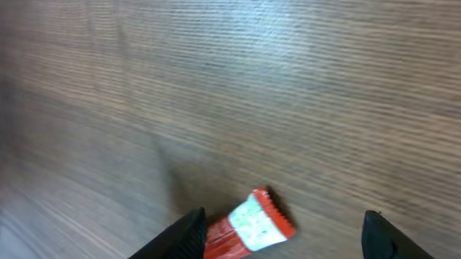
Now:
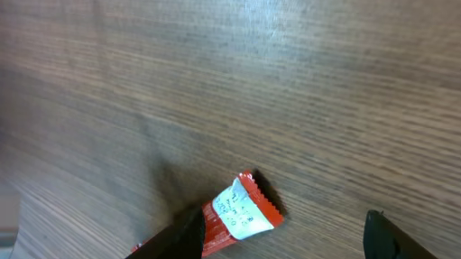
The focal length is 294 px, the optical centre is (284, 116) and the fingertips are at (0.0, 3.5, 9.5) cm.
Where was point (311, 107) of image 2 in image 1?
[319, 131]
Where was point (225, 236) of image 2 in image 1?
[241, 248]
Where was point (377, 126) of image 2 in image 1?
[379, 148]
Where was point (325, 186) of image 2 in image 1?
[332, 201]
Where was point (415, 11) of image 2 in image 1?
[409, 48]
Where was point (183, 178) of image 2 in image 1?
[199, 194]
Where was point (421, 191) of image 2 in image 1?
[419, 206]
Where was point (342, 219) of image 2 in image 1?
[348, 232]
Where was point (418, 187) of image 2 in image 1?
[416, 201]
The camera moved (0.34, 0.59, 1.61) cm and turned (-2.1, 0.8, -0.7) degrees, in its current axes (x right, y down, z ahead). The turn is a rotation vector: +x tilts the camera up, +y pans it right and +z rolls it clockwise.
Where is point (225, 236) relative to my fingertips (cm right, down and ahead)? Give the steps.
Same point in image 1: (241, 248)
Lens distortion: small
Corrected for the turn = (241, 248) rotated by (2.1, -0.8, 0.7) degrees = (236, 235)
Disparity in x = 236 - 225 = 11 px
Pixels from centre = 236 - 284 = -48 px
Depth = (focal length · move right - pixels from centre · move ahead) / disparity = (294 · 0.34 - (-48) · 1.61) / 11 = (99.96 - (-77.28)) / 11 = 177.24 / 11 = 16.1 cm
Right of the camera = (x - centre x) · depth / focal length = (225 - 284) · 16.1 / 294 = -3.2 cm
Down from the camera = (y - centre y) · depth / focal length = (236 - 116) · 16.1 / 294 = 6.6 cm
From the fingertips = (right, down, depth) - fingertips = (-3.2, 6.6, 16.1) - (0.0, 3.5, 9.5) = (-3.2, 3.1, 6.6) cm
Would the fingertips close on that exact spot? no
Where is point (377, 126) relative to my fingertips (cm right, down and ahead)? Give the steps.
Same point in image 1: (379, 148)
Lens distortion: small
Corrected for the turn = (379, 148) rotated by (2.1, -0.8, 0.7) degrees = (374, 138)
Disparity in y = 138 - 126 = 12 px
Pixels from centre = 138 - 116 = 22 px
Depth = (focal length · move down - pixels from centre · move ahead) / disparity = (294 · 0.59 - 22 · 1.61) / 12 = (173.46 - 35.42) / 12 = 138.04 / 12 = 11.5 cm
Right of the camera = (x - centre x) · depth / focal length = (377 - 284) · 11.5 / 294 = 3.6 cm
Down from the camera = (y - centre y) · depth / focal length = (126 - 116) · 11.5 / 294 = 0.4 cm
From the fingertips = (right, down, depth) - fingertips = (3.6, 0.4, 11.5) - (0.0, 3.5, 9.5) = (3.6, -3.1, 2.0) cm
Would the fingertips close on that exact spot? no
